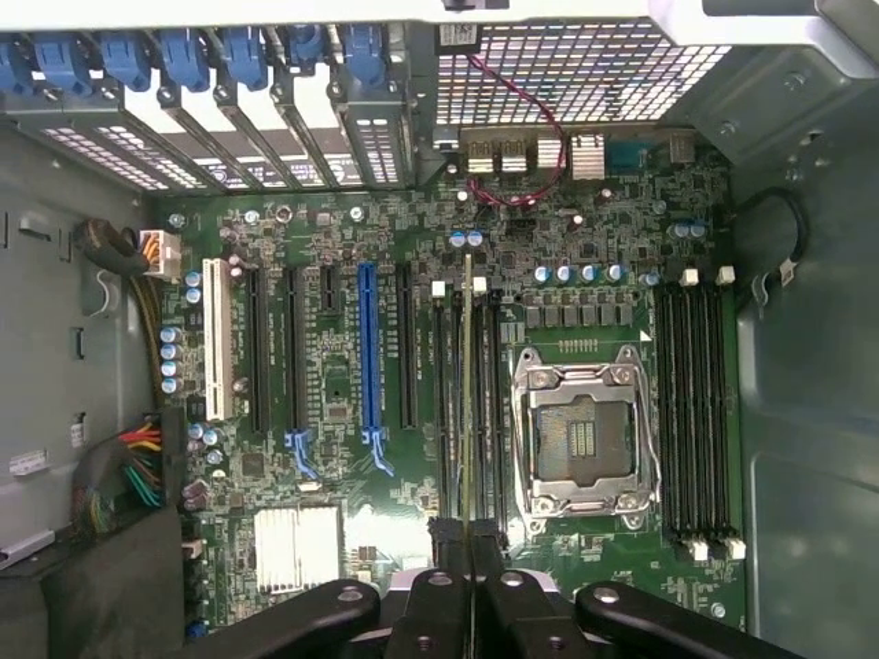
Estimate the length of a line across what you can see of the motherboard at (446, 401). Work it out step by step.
Actual size ≈ 30.8 cm
Endpoints: (187, 416), (737, 386)
Size in the image = √((737 − 187)² + (416 − 386)²) = 551 px
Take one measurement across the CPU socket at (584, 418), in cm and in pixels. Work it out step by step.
Actual size ≈ 8.3 cm
Endpoints: (584, 365), (586, 514)
Size in the image = √((586 − 584)² + (514 − 365)²) = 149 px
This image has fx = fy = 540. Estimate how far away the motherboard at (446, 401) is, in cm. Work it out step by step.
Distance = focal length × actual size / size in the image = 540 × 30.8 / 551 = 30.2 cm
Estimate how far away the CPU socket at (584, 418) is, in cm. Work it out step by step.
Distance = focal length × actual size / size in the image = 540 × 8.3 / 149 = 30.1 cm
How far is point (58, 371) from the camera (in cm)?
22.7
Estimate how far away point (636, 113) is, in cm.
26.0
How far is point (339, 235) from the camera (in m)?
0.30
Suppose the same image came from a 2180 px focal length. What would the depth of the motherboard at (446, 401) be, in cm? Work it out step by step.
Distance = focal length × actual size / size in the image = 2180 × 30.8 / 551 = 121.9 cm
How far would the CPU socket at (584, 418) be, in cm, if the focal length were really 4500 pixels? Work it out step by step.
Distance = focal length × actual size / size in the image = 4500 × 8.3 / 149 = 250.7 cm
